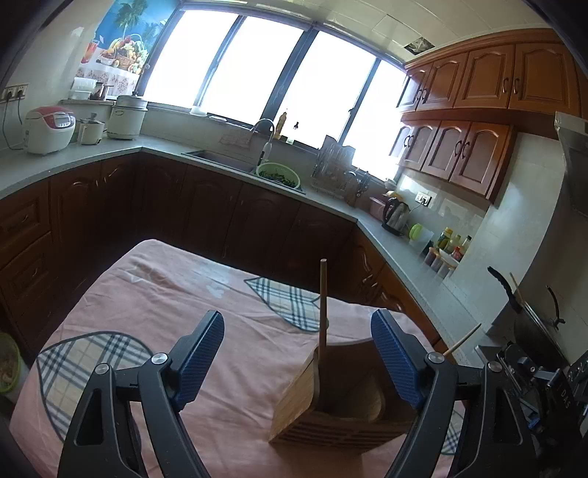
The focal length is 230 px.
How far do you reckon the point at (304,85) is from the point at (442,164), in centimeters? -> They're about 121.4cm apart.
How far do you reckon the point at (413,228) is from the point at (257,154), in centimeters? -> They're about 131.8cm apart.
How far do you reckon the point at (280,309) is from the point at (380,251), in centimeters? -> They're about 87.1cm apart.
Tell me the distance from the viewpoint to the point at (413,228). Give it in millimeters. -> It's 1571mm away.
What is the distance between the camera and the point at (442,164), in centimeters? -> The depth is 130.4cm.
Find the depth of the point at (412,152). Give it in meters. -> Around 1.664m.
